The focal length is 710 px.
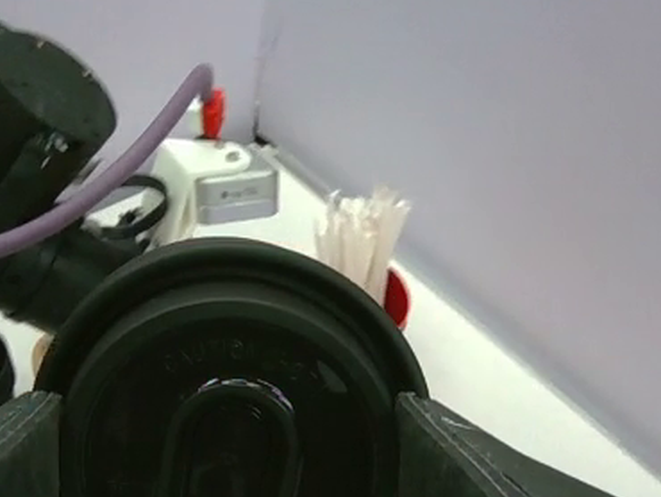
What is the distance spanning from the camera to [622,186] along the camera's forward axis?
668 mm

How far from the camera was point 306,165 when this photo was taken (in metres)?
1.019

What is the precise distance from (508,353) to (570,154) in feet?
0.851

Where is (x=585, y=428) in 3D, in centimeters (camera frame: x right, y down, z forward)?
(27.2, 19.5, 78.9)

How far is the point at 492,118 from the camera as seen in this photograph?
0.747 meters

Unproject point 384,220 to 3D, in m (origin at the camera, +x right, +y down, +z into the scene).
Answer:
(0.048, -0.025, 0.661)

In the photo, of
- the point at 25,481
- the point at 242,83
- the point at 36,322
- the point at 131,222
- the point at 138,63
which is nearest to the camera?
the point at 25,481

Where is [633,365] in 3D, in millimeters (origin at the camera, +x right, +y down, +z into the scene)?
(296, 117, 731)

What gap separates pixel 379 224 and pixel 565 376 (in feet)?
0.987

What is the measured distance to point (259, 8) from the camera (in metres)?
0.959

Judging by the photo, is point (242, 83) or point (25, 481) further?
point (242, 83)

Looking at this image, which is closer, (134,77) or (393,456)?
(393,456)

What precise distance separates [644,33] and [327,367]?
0.562 metres

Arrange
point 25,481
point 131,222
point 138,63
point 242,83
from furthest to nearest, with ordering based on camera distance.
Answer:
point 242,83 > point 138,63 > point 131,222 > point 25,481

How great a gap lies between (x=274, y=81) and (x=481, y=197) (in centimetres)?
36.1

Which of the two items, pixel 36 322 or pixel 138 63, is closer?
pixel 36 322

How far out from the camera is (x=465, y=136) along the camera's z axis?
782 mm

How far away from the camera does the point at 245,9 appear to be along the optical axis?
94.6cm

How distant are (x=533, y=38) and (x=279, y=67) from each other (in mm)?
396

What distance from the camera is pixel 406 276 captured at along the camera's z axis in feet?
3.028

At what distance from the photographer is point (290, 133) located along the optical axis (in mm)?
1014

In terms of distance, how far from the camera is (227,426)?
0.137 m

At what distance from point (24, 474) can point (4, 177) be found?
18.8cm
